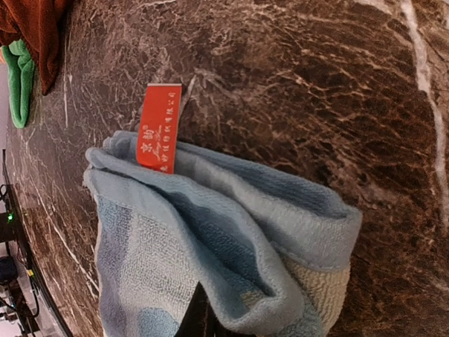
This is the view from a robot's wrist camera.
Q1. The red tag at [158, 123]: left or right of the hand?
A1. Left

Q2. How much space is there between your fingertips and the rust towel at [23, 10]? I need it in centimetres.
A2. 28.8 centimetres

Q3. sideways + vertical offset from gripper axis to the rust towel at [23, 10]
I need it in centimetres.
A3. Left 19.1 centimetres, then up 14.6 centimetres

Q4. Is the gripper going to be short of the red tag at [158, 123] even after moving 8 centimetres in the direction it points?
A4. No

